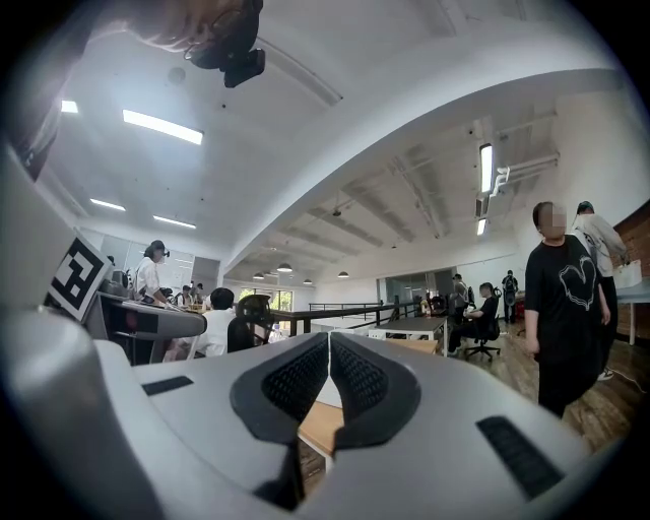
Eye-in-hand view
> What distance is the point at (446,293) from the camera at in metres? Roughly is fine. Just the number.
5.0
> What distance is the point at (439,180) from the camera at in metres? Roughly is fine. Just the number.
2.8
> What distance is the point at (234,136) from the camera at in metres? Roughly is fine. Just the number.
2.0
